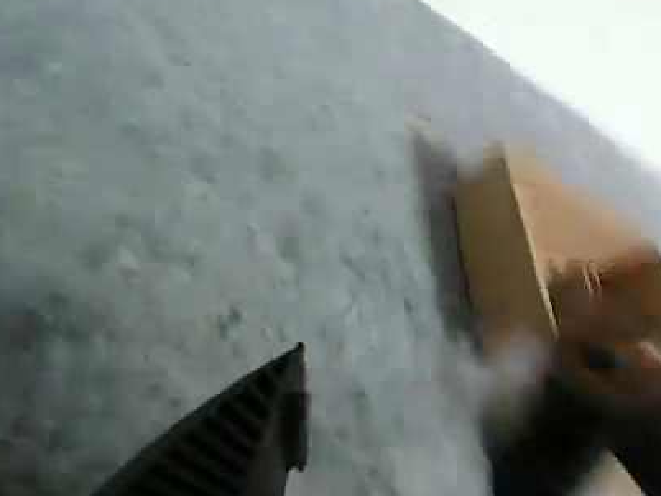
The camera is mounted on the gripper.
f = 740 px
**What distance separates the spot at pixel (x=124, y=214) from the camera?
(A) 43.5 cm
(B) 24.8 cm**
B

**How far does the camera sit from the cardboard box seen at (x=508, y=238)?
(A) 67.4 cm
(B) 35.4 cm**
B

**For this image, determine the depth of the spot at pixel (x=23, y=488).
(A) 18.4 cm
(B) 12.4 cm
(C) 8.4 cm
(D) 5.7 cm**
A

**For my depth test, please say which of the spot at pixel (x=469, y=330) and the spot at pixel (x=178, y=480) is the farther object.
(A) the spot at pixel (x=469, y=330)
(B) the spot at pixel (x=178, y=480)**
A

